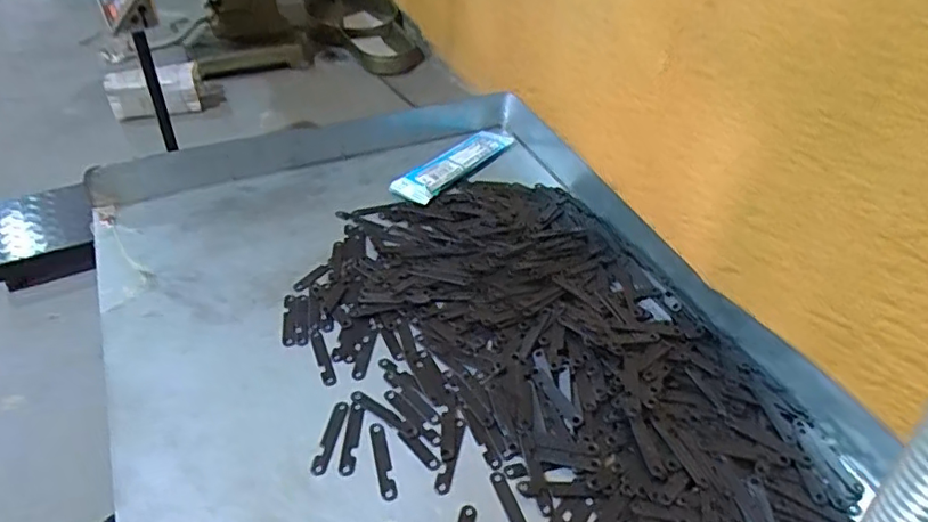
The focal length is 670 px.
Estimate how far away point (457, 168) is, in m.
0.63
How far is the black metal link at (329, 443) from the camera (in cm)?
40.8
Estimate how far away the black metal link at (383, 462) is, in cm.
39.2
